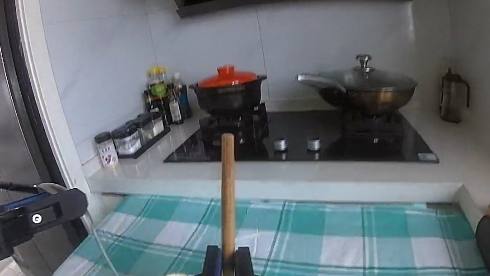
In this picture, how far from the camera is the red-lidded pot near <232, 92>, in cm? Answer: 78.4 centimeters
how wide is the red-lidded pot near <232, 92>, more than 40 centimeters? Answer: no
